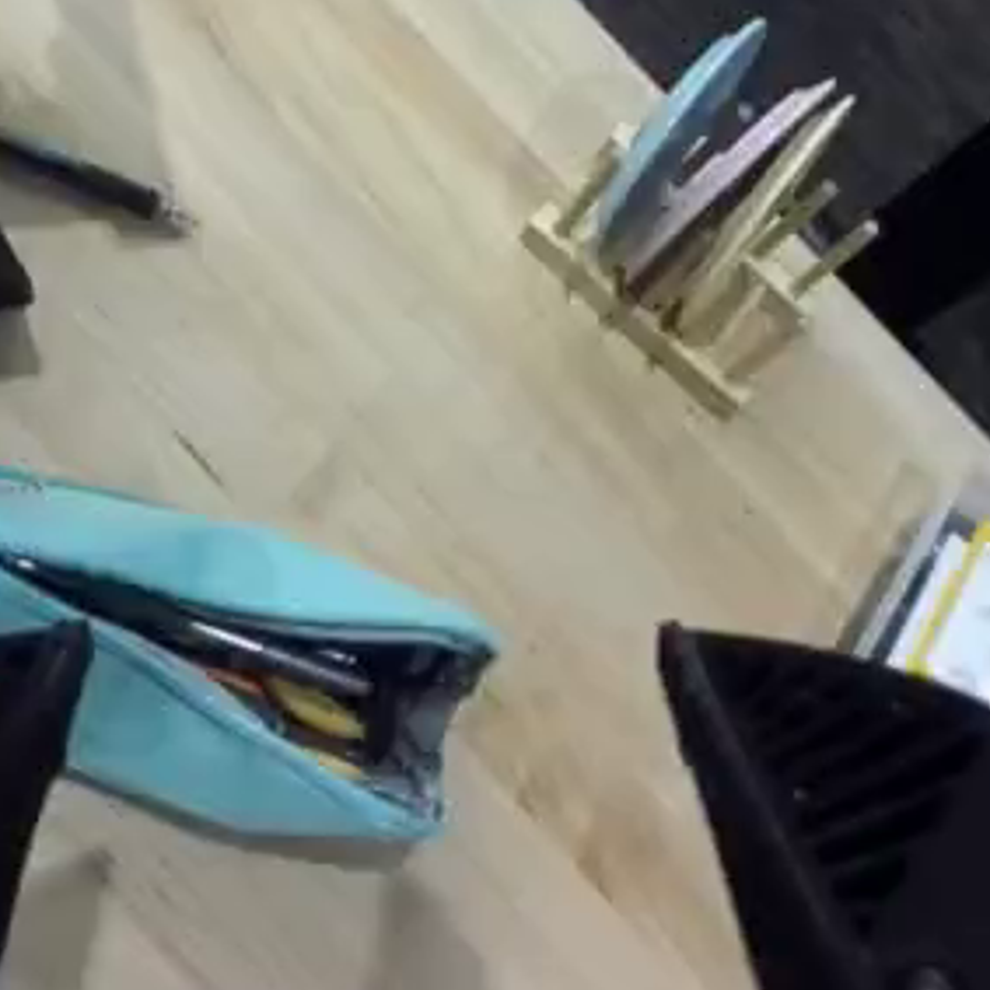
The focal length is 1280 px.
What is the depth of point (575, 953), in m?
0.490
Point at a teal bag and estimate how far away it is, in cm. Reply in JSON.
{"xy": [288, 673], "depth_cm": 44.4}
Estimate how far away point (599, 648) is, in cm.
53.2
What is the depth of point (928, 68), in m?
2.085
